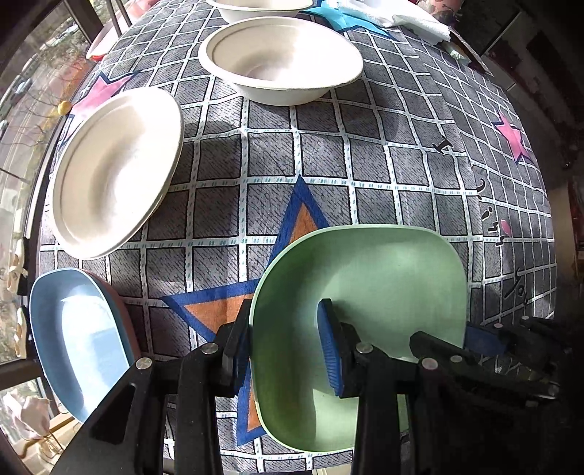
Query: Estimate the distance between the camera and the spot at [470, 289]. (in centimeters)
Result: 18.2 centimeters
Query: Who's farther from the camera here, the spot at [430, 164] or the spot at [233, 409]?
Result: the spot at [430, 164]
Query: When you look at this picture and think about how far things are from the camera, which would you say is nearer, the spot at [266, 310] or the spot at [196, 226]?
Result: the spot at [266, 310]
